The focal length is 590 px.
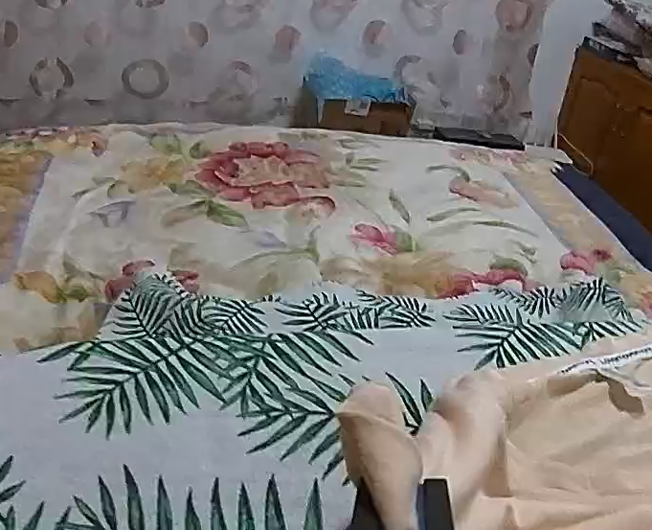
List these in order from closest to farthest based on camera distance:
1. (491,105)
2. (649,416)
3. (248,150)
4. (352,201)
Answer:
1. (649,416)
2. (352,201)
3. (248,150)
4. (491,105)

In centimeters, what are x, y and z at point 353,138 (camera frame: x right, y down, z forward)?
(6.0, -29.8, 136.5)

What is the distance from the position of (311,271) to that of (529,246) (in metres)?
0.426

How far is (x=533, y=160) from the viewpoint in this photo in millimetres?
1461

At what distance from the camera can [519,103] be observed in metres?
2.096

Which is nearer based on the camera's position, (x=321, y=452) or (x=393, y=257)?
(x=321, y=452)

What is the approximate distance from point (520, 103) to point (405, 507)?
87.38 inches

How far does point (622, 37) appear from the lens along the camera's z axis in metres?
1.850

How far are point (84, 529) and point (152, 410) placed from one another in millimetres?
66

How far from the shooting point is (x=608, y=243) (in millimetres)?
1093

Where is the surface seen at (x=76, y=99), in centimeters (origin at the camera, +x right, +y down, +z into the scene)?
(-85.5, -57.6, 182.3)

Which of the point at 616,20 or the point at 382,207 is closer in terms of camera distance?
the point at 382,207

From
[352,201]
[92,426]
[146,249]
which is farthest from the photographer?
[352,201]

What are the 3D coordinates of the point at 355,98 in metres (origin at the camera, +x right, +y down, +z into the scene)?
(0.085, -0.536, 1.840)

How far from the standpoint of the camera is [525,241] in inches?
41.15

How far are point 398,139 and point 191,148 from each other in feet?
1.663

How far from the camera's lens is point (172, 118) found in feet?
6.351

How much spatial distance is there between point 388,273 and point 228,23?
51.74 inches

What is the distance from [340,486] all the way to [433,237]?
817 mm

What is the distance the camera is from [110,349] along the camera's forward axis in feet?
0.909

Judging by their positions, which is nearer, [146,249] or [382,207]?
[146,249]

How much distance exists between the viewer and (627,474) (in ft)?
0.755

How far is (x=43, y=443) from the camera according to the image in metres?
0.223
